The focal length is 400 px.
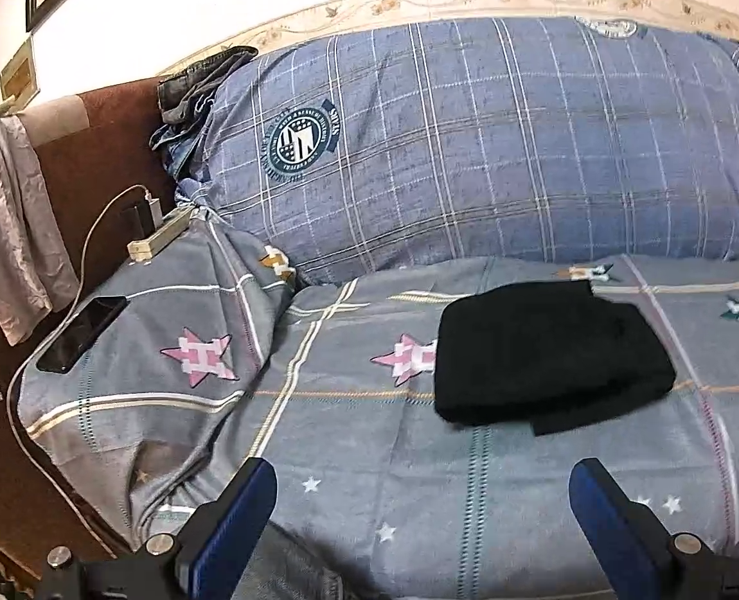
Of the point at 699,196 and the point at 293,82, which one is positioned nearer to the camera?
the point at 699,196

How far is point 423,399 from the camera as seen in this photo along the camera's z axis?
38.4cm

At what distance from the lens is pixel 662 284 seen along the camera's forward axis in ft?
1.49

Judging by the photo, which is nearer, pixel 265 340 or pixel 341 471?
pixel 341 471

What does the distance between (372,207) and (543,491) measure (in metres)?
0.52

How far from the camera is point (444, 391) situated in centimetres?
31.7

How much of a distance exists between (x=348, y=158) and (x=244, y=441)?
0.48m

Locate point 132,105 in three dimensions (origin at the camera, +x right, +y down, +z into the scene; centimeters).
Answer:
(-50.8, -42.4, 64.9)

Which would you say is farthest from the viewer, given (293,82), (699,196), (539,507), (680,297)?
(293,82)

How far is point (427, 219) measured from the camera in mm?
649

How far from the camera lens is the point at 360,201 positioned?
667 millimetres

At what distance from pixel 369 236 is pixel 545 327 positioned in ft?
1.33

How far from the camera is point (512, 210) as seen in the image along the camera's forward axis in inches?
24.11

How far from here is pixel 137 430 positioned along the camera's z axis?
35.3 cm

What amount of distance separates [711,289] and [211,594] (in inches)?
25.03

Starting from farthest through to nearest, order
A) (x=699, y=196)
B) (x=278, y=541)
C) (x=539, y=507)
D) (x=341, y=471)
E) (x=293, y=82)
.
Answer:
1. (x=293, y=82)
2. (x=699, y=196)
3. (x=341, y=471)
4. (x=539, y=507)
5. (x=278, y=541)

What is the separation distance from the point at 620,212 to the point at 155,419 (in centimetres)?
73.9

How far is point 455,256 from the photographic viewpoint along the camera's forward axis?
659 mm

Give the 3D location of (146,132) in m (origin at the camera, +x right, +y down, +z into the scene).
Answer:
(-0.484, -0.372, 0.695)

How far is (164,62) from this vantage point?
0.86 meters

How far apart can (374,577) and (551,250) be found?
56.7 cm

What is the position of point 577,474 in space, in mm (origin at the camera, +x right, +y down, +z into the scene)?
(60, 50, 95)

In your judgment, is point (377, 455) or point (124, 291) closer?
point (377, 455)
